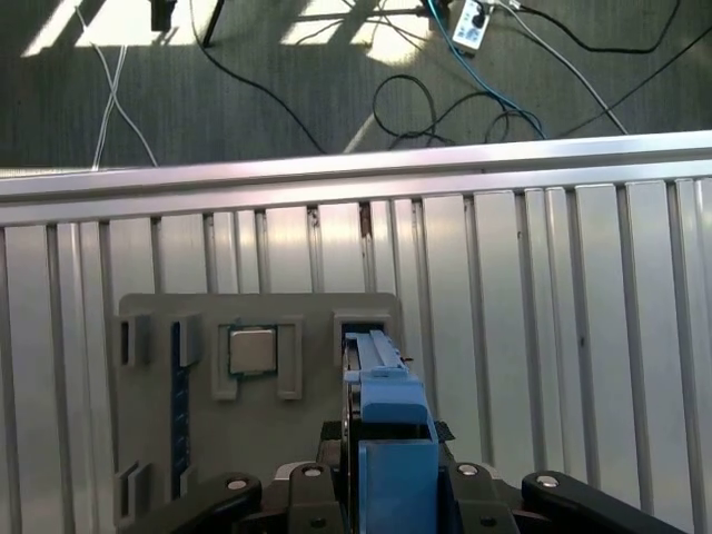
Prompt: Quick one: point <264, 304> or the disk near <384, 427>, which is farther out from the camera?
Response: Point <264, 304>.

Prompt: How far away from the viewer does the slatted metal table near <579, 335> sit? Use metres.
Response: 0.342 m.

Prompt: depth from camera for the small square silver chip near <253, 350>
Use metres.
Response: 0.317 m.

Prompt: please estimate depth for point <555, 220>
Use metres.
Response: 0.340 m.

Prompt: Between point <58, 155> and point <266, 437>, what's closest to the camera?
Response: Point <266, 437>.

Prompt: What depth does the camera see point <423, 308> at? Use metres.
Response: 0.339 m.

